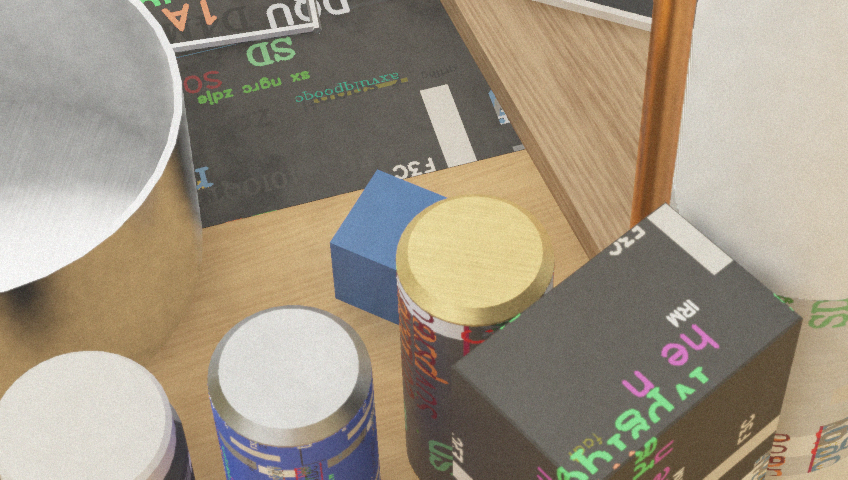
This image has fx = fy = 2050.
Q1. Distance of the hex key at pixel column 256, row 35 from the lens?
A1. 90.9 centimetres.

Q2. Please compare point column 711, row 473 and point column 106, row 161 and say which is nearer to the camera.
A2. Point column 711, row 473.

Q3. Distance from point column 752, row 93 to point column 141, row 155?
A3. 35.7 centimetres.

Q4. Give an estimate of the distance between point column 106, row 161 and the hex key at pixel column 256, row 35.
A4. 9.2 centimetres.

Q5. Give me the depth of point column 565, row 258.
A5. 84.2 centimetres.

